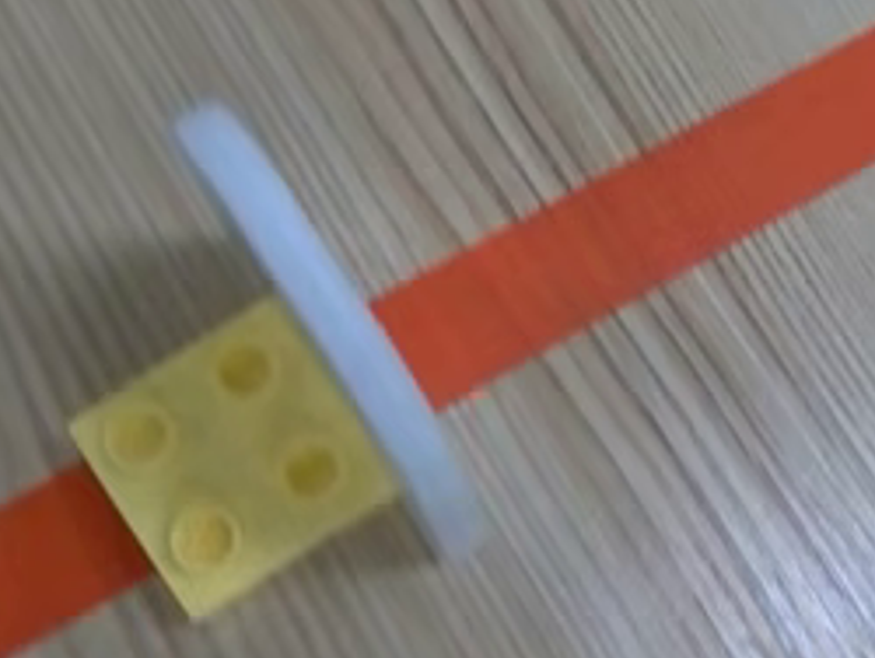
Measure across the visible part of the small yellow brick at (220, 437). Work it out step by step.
Actual size ~ 3.2 cm
Endpoints: (170, 357), (296, 559)
Size in pixels = sqrt((296 - 170)**2 + (559 - 357)**2) = 238 px
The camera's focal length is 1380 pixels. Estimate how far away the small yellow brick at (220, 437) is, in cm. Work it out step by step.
Depth = focal length * actual size / size in pixels = 1380 * 3.2 / 238 = 18.6 cm
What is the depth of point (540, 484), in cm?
21.1
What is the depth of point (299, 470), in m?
0.184
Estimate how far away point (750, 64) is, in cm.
22.6
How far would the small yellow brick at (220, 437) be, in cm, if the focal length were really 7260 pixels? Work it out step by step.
Depth = focal length * actual size / size in pixels = 7260 * 3.2 / 238 = 97.6 cm
